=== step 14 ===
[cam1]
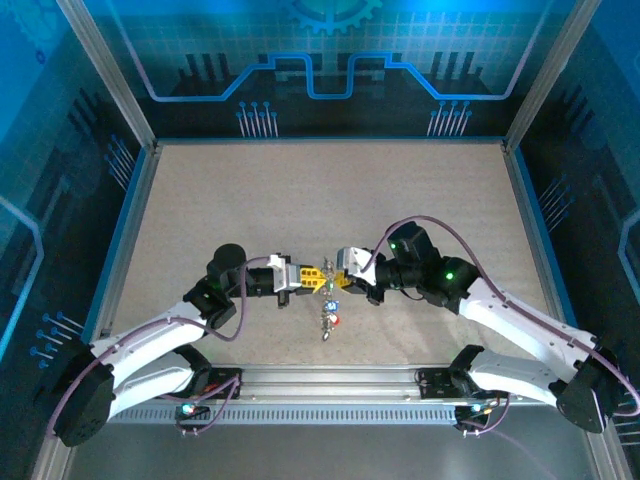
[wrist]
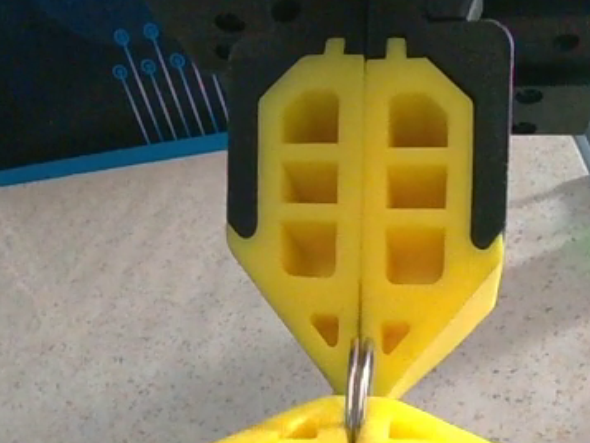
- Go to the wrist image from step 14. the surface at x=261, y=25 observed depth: 14.0 centimetres
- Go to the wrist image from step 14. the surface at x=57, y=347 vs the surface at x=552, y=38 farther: the surface at x=57, y=347
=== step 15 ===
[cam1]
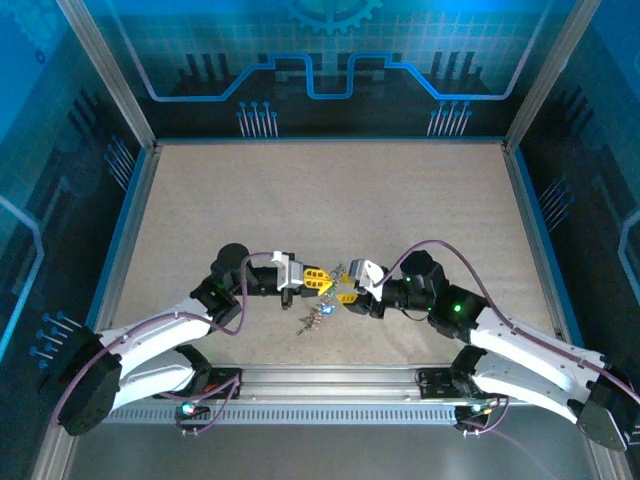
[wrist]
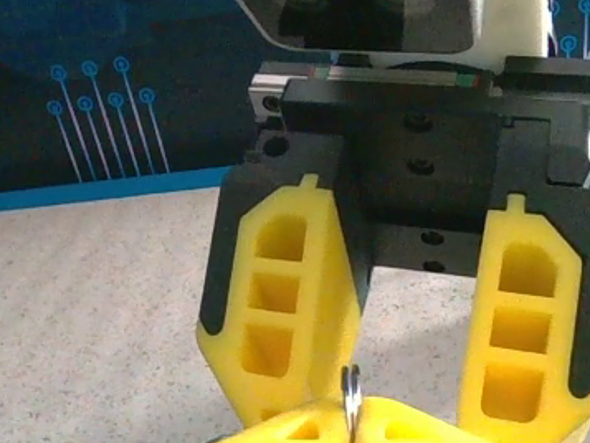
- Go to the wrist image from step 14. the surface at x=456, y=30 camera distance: 11.1 centimetres
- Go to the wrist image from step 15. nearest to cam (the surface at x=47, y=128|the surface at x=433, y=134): the surface at x=433, y=134
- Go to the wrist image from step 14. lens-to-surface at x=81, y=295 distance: 55.5 centimetres
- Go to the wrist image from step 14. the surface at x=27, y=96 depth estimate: 80.5 centimetres
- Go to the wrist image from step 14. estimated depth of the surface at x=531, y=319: 39.4 centimetres
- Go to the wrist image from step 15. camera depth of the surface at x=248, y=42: 68.8 centimetres
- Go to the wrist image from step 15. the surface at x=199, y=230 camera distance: 62.7 centimetres
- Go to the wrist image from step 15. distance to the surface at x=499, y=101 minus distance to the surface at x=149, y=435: -27.5 centimetres
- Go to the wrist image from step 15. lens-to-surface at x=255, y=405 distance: 13.1 centimetres
